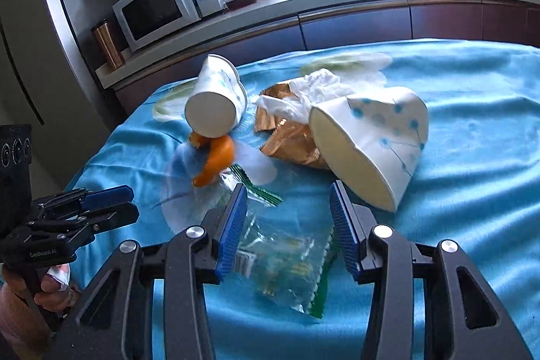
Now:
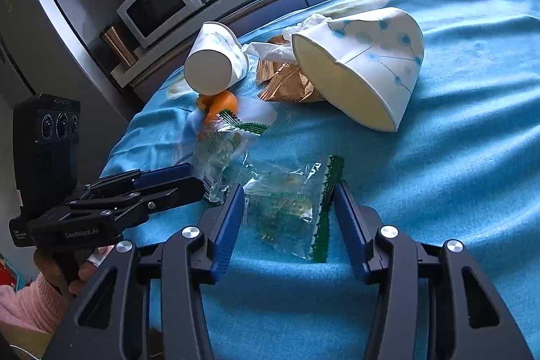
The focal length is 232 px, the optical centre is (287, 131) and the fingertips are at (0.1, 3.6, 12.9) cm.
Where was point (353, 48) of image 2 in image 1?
[369, 131]
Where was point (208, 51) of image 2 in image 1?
[214, 94]
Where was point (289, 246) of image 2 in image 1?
[289, 301]
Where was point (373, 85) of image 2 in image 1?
[384, 174]
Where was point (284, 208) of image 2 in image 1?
[286, 267]
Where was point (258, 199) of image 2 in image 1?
[262, 257]
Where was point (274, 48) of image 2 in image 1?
[285, 106]
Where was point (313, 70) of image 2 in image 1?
[325, 144]
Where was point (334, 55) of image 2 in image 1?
[352, 140]
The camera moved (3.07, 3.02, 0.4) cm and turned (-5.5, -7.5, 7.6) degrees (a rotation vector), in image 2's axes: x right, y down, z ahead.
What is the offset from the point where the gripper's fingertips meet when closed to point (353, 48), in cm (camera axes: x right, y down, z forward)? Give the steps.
Match in image 1: (369, 131)
Lens distortion: small
Corrected for the turn = (369, 131) rotated by (5.5, 7.5, -7.6) degrees = (403, 94)
Shift in x = 403 - 353 = 50 px
Pixels from centre = 403 - 287 = 116 px
Depth = (focal length * move right - pixels from centre * move ahead) / shift = (232 * 3.07 - 116 * 0.4) / 50 = (712.24 - 46.4) / 50 = 665.84 / 50 = 13.3 cm
Right of the camera: about 4.1 cm
Down from the camera: about -5.2 cm
Offset = (right, down, depth) - fingertips = (4.1, -5.2, 13.3) - (0.1, 3.6, 12.9) = (4.0, -8.8, 0.4) cm
Would closing now pinch that exact spot? no
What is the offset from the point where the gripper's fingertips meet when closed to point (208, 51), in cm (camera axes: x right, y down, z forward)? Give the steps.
Match in image 1: (214, 94)
Lens distortion: too large to triangulate
Depth by eye: about 20.2 cm
Right of the camera: about -7.5 cm
Down from the camera: about -7.7 cm
Offset = (right, down, depth) - fingertips = (-7.5, -7.7, 20.2) - (0.1, 3.6, 12.9) = (-7.6, -11.3, 7.3) cm
Would closing now pinch that exact spot? no
